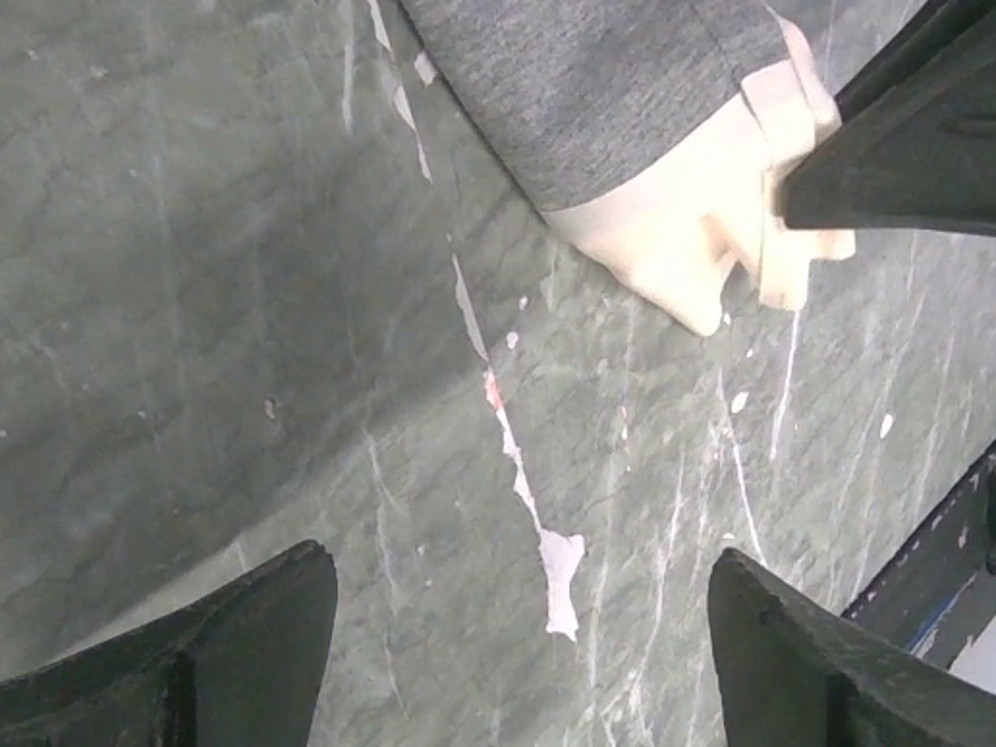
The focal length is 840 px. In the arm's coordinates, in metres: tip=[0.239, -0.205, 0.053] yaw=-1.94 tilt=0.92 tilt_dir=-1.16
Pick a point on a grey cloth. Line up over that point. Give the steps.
Grey cloth: at (591, 74)
Going straight down, the gripper lands at: (385, 496)
Error right in the image ≈ 0.038 m
Error up in the image ≈ 0.087 m
Image right, in the arm's axes = (cos(yaw), sin(yaw)) = (cos(-1.94), sin(-1.94)) = (-0.361, -0.933)
Image up, in the arm's axes = (-sin(yaw), cos(yaw)) = (0.933, -0.361)
Move = error right × image right + error up × image up = 0.038 × (-0.361, -0.933) + 0.087 × (0.933, -0.361) = (0.067, -0.067) m
New position = tip + move = (0.239, -0.205) + (0.067, -0.067) = (0.306, -0.272) m
Distance to move = √(0.067² + (-0.067)²) = 0.095 m
Already lined up (within 0.02 m)? 0.095 ≥ 0.02, so no
